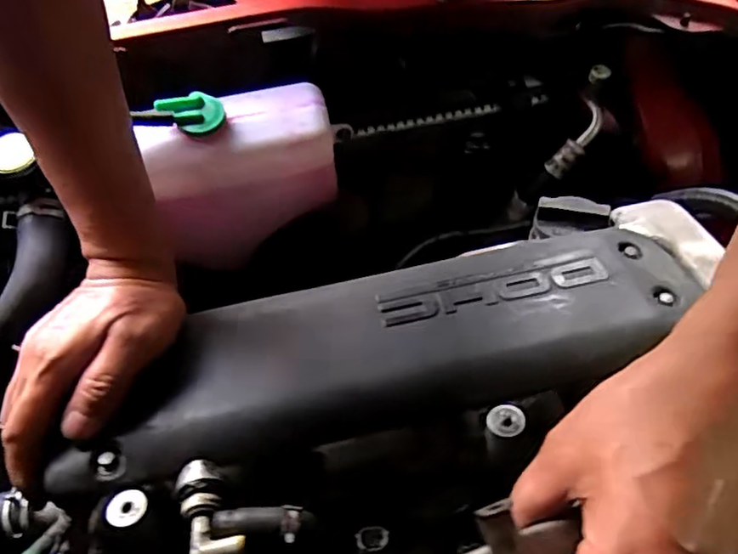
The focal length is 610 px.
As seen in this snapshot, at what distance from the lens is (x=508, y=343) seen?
0.362 m

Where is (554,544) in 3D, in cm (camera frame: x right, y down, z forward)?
(8.1, 11.7, 26.5)

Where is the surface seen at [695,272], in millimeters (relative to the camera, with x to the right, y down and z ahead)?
(212, -3, 393)

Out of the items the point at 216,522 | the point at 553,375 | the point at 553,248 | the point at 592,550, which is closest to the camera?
the point at 592,550

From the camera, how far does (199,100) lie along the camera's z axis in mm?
510

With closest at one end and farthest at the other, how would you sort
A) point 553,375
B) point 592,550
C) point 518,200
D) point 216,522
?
point 592,550
point 216,522
point 553,375
point 518,200

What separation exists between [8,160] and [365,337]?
0.360m

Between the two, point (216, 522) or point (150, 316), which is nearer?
point (216, 522)

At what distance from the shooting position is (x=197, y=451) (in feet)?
1.095

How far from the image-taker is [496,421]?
332 mm

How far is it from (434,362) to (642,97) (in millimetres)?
373

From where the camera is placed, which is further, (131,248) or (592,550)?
(131,248)

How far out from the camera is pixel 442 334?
1.205 feet

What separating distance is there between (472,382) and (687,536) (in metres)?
0.147

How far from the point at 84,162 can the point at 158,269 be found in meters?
0.076

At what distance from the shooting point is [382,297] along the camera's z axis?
0.387 metres

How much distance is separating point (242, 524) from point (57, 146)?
231mm

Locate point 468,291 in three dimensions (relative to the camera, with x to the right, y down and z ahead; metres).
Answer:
(0.063, 0.009, 0.386)

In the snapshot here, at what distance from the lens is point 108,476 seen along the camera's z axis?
0.329 meters

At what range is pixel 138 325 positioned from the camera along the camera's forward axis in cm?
34.1

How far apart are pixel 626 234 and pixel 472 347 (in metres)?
0.145

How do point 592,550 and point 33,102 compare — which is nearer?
point 592,550

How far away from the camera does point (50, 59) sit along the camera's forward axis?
0.333 metres
